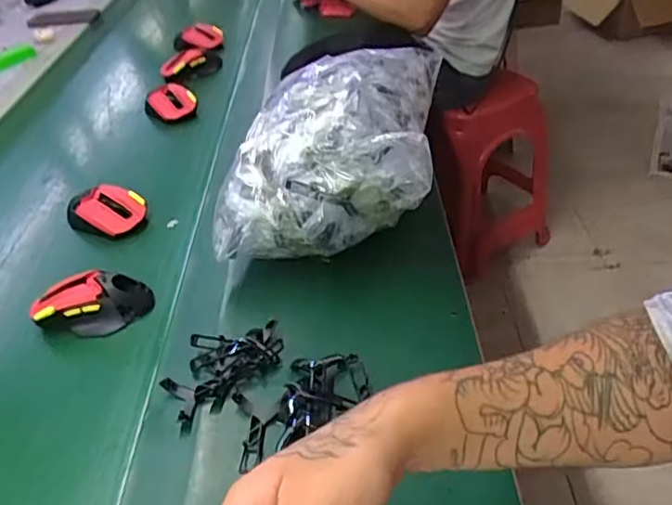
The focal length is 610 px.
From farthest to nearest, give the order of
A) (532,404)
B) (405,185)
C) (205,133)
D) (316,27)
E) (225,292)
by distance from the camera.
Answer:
1. (316,27)
2. (205,133)
3. (225,292)
4. (405,185)
5. (532,404)

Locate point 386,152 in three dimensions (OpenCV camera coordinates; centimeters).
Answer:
(4.4, -8.7, 53.7)

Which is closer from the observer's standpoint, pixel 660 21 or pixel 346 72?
pixel 346 72

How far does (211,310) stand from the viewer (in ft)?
2.024

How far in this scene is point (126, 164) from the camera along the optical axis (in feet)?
2.914

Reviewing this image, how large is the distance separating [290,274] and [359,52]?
10.00 inches

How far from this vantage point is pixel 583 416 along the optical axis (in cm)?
36.6

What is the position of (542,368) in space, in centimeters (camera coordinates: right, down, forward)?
(12.6, 7.0, 37.3)

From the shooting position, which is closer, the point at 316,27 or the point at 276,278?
the point at 276,278

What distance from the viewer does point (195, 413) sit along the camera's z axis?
51.7cm

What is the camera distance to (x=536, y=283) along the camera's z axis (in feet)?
5.301

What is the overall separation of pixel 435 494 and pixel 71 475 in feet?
0.961

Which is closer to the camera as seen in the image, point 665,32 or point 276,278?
point 276,278

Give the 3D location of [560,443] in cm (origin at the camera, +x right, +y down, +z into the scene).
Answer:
(13.5, 11.5, 36.9)

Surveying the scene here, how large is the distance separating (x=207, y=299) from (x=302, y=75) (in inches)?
10.00

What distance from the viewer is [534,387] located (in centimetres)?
36.3

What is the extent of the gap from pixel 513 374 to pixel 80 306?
0.424m

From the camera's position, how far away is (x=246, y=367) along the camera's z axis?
1.787 ft

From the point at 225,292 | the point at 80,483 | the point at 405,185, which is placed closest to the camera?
the point at 80,483

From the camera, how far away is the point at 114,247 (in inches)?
28.18

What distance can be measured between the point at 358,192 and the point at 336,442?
0.298 m

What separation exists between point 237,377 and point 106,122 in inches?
23.29

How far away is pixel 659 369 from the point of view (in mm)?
372
